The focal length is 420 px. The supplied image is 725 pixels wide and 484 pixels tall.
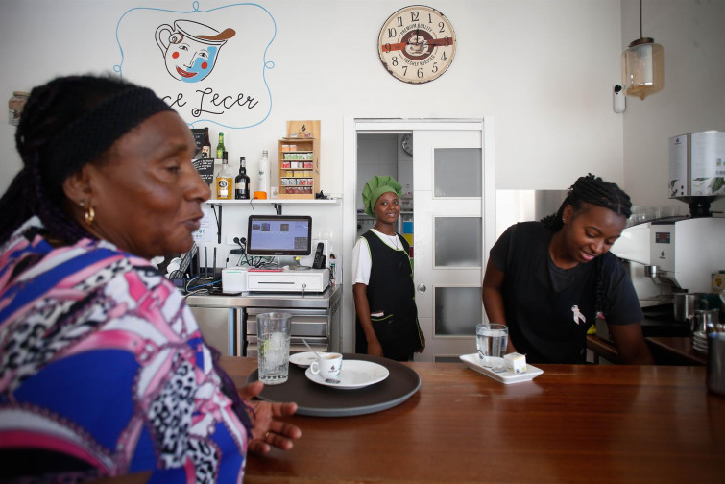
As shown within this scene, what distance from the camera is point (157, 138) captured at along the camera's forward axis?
693mm

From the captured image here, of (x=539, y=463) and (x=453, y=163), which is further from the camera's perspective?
(x=453, y=163)

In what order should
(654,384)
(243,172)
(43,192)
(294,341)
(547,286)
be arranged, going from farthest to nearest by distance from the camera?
(243,172) > (294,341) > (547,286) > (654,384) > (43,192)

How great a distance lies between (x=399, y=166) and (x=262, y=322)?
4806 millimetres

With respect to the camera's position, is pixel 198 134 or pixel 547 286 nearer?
pixel 547 286

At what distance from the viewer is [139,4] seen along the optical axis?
11.5ft

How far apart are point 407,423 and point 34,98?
3.04 ft

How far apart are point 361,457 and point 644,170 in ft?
10.5

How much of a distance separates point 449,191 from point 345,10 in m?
1.69

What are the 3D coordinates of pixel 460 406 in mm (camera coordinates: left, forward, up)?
(-243, 1051, -408)

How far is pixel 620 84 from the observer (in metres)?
3.32

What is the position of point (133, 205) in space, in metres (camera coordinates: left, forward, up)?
(0.37, 0.69, 0.06)

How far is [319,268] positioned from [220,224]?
3.29ft

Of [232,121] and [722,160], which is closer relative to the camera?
[722,160]

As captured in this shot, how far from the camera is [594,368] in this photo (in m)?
1.36

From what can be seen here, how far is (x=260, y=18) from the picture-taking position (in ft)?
11.4

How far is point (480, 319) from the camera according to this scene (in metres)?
3.39

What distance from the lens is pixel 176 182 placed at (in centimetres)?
73

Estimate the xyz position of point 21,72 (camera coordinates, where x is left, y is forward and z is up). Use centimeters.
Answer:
(291, 362, 145)

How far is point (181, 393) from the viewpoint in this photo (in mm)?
576

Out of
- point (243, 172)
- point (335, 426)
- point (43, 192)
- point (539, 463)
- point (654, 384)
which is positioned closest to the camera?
point (43, 192)

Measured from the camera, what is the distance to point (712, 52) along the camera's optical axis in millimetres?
2379

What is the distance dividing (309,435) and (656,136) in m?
3.17
